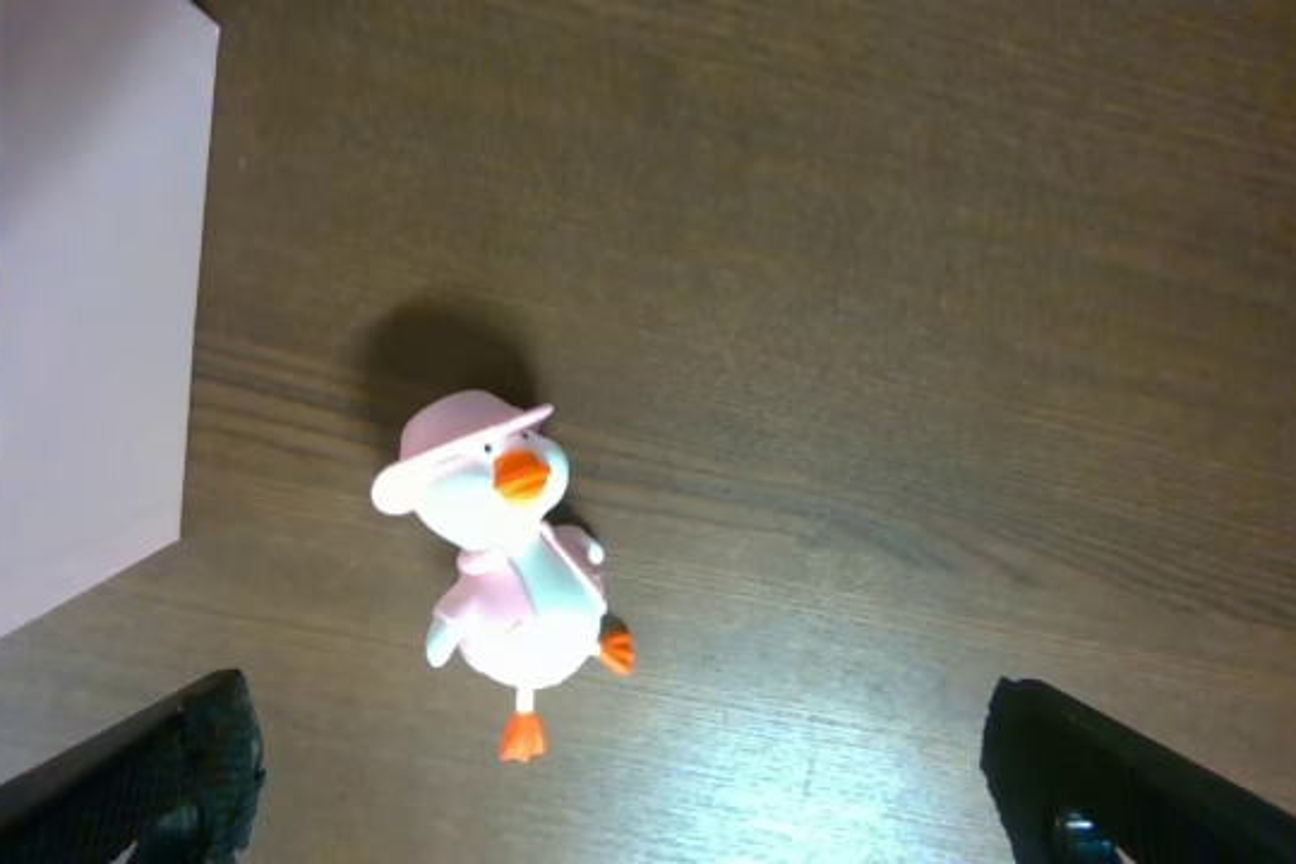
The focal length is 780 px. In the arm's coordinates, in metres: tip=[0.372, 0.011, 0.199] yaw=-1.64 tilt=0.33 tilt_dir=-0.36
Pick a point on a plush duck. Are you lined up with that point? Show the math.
Plush duck: at (476, 478)
Going straight down, the gripper lands at: (580, 461)
Gap right in the image ≈ -0.034 m
Gap up in the image ≈ 0.003 m
Image right, in the arm's axes = (cos(yaw), sin(yaw)) = (cos(-1.64), sin(-1.64)) = (-0.069, -0.998)
Image up, in the arm's axes = (-sin(yaw), cos(yaw)) = (0.998, -0.069)
Move = gap right * image right + gap up * image up = -0.034 * (-0.069, -0.998) + 0.003 * (0.998, -0.069) = (0.005, 0.034) m
New position = tip + move = (0.372, 0.011) + (0.005, 0.034) = (0.377, 0.045) m
Length of the move = sqrt(0.005^2 + 0.034^2) = 0.034 m
Lined up (within 0.02 m)? 0.034 >= 0.02, so no
